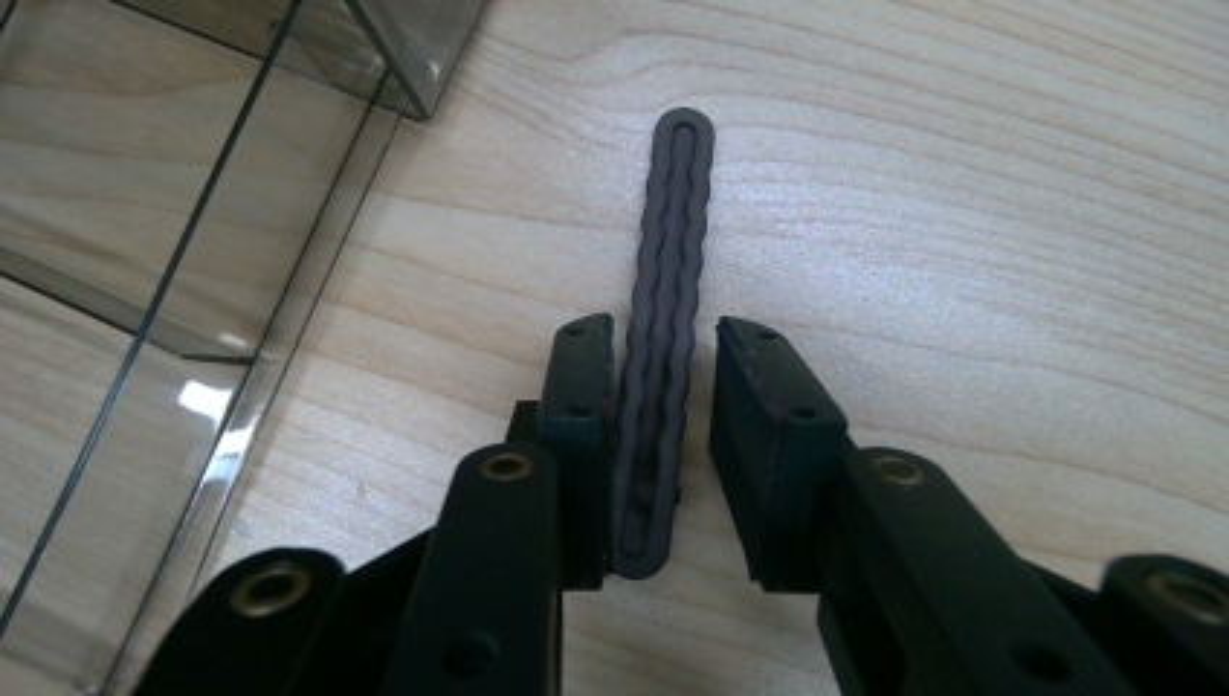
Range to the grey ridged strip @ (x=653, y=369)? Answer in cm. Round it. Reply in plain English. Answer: The grey ridged strip @ (x=653, y=369) appears at a camera distance of 9 centimetres.
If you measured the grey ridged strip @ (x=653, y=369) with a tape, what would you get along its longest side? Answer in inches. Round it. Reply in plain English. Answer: The span of the grey ridged strip @ (x=653, y=369) along its longest direction is 3 inches.
